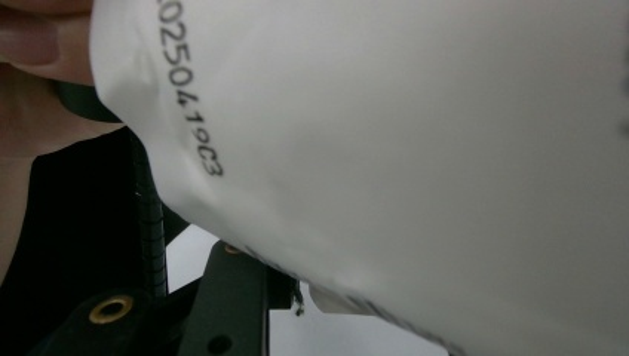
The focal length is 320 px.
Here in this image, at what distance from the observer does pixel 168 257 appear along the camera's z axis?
0.395m

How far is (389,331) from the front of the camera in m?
0.176

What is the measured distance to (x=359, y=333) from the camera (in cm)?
18.6

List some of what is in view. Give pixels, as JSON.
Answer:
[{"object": "pouch", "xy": [414, 149]}]

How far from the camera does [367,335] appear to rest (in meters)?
0.183

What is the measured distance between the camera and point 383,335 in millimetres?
177
